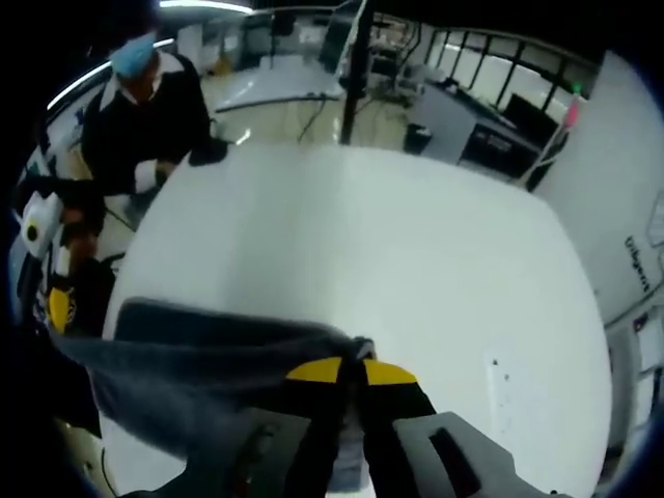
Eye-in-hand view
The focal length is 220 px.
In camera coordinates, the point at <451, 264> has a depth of 26cm.
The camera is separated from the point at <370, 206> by 29cm.
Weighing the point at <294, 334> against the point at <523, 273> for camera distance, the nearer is the point at <294, 334>.
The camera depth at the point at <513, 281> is 25cm.
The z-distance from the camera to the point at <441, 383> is 19cm.
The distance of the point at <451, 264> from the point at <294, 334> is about 20cm.
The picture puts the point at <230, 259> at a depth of 23cm.
